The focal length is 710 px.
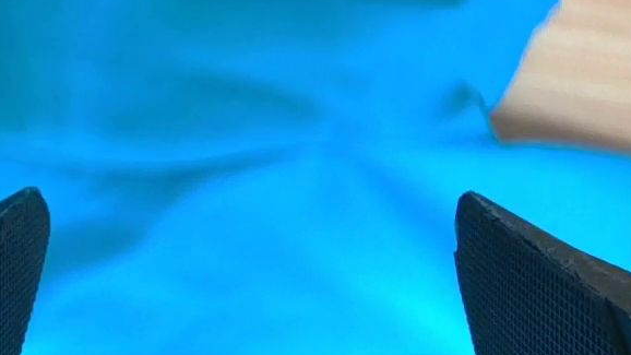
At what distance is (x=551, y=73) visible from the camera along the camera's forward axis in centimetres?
21.4

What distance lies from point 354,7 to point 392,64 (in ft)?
0.066

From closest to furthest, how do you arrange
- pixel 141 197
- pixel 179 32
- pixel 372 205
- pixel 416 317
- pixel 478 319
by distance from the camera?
pixel 478 319, pixel 179 32, pixel 141 197, pixel 372 205, pixel 416 317

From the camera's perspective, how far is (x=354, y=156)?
0.206m

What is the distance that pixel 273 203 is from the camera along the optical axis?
0.208m

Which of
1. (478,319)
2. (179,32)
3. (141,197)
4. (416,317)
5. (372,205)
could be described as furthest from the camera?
(416,317)

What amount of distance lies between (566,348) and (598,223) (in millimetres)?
161

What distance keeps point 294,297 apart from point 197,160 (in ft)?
0.203

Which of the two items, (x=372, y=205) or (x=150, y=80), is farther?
(x=372, y=205)

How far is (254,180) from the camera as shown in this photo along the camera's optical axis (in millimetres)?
202

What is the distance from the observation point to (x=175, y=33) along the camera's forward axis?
6.68 inches

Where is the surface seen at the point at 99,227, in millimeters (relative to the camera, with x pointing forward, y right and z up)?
(196, -61, -14)

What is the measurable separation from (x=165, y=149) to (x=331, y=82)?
0.154 feet

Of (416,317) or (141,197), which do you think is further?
(416,317)

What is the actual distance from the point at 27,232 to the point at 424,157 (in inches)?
4.72

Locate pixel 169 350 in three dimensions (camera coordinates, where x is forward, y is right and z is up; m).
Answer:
(0.224, -0.046, -0.054)

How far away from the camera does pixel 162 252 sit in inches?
8.08

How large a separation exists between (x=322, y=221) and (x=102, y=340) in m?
0.076

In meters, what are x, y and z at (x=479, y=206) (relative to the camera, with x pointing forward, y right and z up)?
(0.138, 0.030, -0.005)

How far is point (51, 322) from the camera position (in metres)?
0.206

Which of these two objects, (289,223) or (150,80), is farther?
(289,223)

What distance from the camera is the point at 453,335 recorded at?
25.7cm

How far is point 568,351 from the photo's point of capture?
10.0cm
